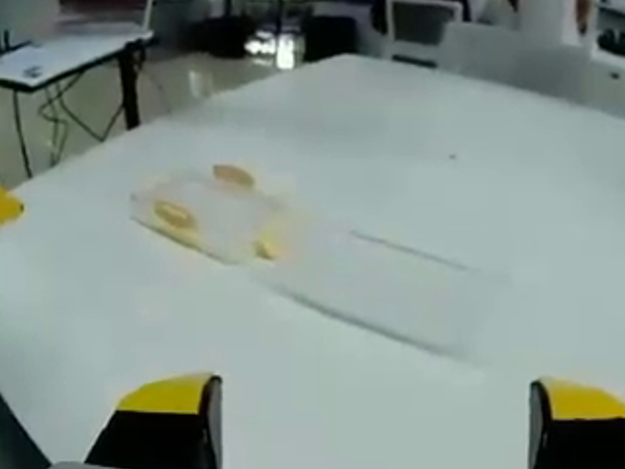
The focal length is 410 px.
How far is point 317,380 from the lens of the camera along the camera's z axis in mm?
273

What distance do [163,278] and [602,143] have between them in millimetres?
812

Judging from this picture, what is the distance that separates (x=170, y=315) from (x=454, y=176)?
392 mm

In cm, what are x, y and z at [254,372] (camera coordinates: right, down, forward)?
(-4.2, 9.6, 27.8)

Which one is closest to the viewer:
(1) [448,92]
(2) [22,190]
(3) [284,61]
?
(2) [22,190]

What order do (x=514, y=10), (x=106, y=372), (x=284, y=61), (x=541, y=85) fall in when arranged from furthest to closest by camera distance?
(x=284, y=61) > (x=514, y=10) > (x=541, y=85) > (x=106, y=372)

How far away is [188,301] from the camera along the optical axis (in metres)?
0.332

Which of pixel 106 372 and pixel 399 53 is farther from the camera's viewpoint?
pixel 399 53

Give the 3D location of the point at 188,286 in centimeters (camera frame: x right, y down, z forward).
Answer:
(-10.8, 4.6, 34.8)

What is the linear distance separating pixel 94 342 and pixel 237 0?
5258 mm

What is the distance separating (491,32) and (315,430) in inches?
46.01

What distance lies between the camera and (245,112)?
28.59 inches

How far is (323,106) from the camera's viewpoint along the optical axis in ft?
2.491

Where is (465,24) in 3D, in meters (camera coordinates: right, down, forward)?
(0.439, -0.617, 1.044)

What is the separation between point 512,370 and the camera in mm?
269

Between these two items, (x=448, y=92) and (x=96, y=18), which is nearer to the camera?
(x=96, y=18)

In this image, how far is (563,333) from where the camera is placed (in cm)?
29.3

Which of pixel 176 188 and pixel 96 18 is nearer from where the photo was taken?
pixel 176 188

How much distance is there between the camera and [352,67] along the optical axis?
1.071 metres

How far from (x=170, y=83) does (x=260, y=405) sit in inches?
164.32

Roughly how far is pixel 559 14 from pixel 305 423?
8.712 ft

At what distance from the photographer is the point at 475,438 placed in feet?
0.745

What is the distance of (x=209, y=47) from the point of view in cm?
469.5
